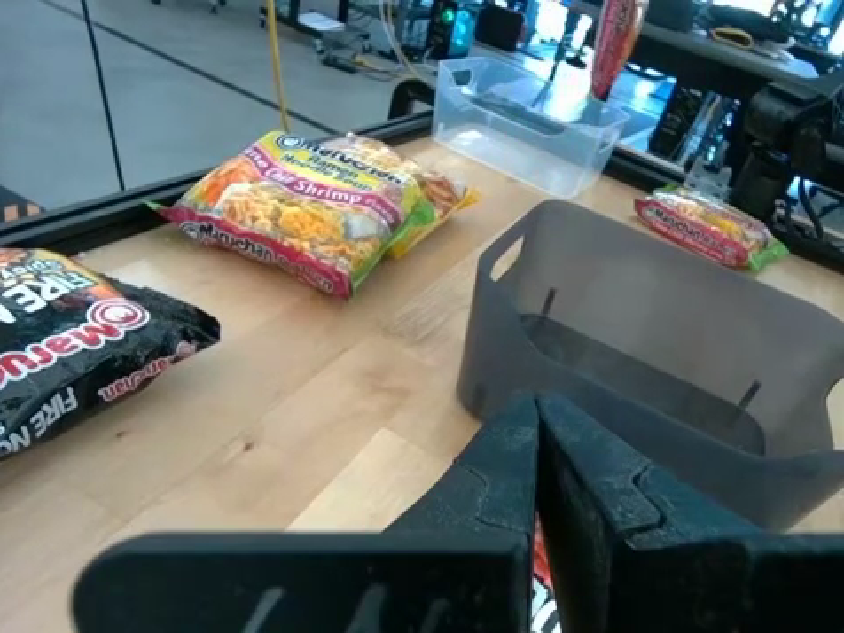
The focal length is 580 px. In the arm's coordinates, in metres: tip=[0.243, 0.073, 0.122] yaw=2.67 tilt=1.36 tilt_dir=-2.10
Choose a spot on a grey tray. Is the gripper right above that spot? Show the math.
Grey tray: pixel (674, 355)
Where the gripper would land: below the picture
Error right in the picture ≈ 0.150 m
Error up in the picture ≈ 0.229 m
Picture right, in the arm's axes = (cos(yaw), sin(yaw)) = (cos(2.67), sin(2.67)) = (-0.891, 0.454)
Picture up, in the arm's axes = (-sin(yaw), cos(yaw)) = (-0.454, -0.891)
Move = error right · picture right + error up · picture up = 0.150 · (-0.891, 0.454) + 0.229 · (-0.454, -0.891) = (-0.238, -0.136) m
Goal = tip + move = (0.243, 0.073) + (-0.238, -0.136) = (0.005, -0.063) m
Distance to move = √((-0.238)² + (-0.136)²) = 0.274 m
Lined up (within 0.02 m)? 0.274 ≥ 0.02, so no
